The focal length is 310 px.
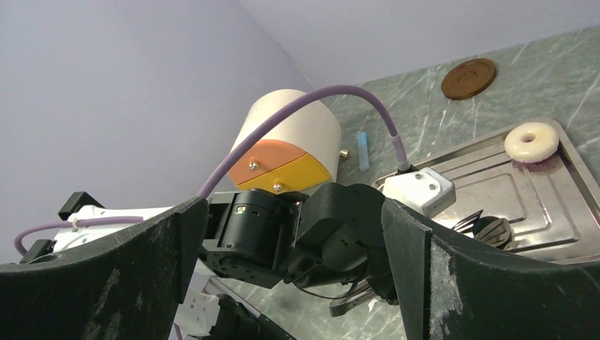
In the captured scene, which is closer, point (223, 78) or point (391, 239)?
point (391, 239)

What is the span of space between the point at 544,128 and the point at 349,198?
0.398m

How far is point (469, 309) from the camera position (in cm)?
7.0

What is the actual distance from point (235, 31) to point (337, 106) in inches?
15.14

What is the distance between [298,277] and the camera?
283 millimetres

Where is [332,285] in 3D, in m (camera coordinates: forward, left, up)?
(0.596, -0.052, -0.228)

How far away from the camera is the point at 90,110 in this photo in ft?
2.261

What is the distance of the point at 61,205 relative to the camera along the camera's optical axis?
0.657m

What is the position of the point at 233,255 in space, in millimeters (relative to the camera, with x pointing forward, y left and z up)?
(262, 62, -74)

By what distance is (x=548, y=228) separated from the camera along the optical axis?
41.2 cm

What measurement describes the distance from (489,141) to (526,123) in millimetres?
66

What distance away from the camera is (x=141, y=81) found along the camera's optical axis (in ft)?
2.488

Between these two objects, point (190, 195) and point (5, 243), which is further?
point (190, 195)

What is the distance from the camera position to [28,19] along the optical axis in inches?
24.44

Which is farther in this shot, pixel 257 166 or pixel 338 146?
pixel 338 146

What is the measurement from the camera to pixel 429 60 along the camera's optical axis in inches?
30.64

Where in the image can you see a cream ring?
[531,140]

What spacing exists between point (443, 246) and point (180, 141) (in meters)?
0.826
